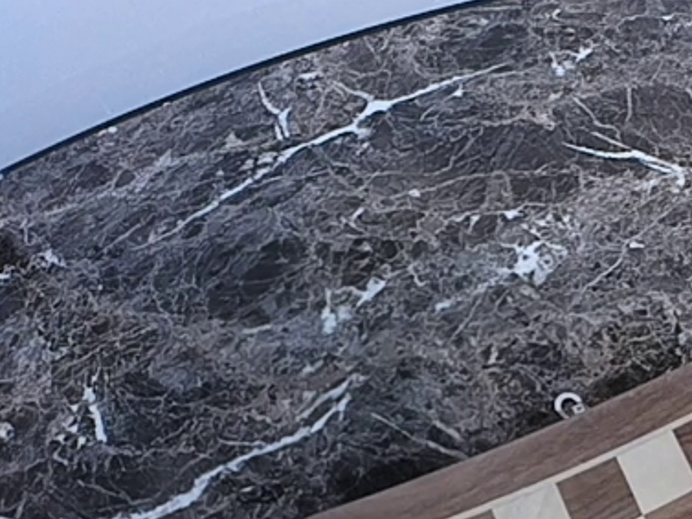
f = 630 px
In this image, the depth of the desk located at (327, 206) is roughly 39 cm.
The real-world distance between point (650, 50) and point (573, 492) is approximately 34 cm.
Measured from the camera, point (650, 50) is 43 cm away.
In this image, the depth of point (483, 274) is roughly 35 cm.
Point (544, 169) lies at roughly 38 cm from the camera.
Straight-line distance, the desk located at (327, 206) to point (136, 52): 22 cm.
